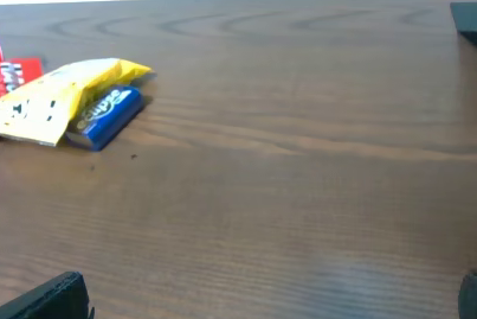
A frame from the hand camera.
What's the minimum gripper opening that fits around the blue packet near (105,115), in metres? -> Best guess: 0.037 m.
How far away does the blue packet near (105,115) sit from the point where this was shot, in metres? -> About 0.367 m from the camera.
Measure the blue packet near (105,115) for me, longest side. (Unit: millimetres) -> I'd put the blue packet near (105,115) at 82 mm.
